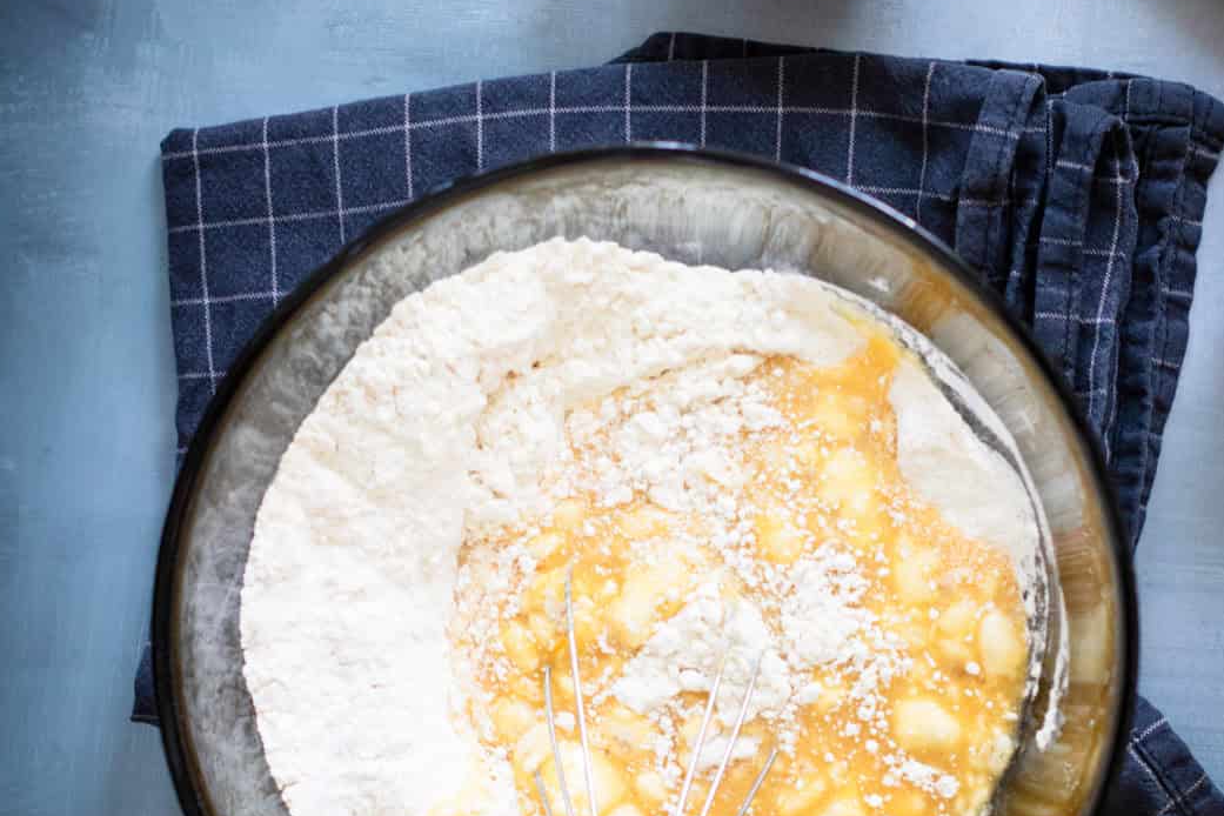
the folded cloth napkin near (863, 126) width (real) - 276 mm
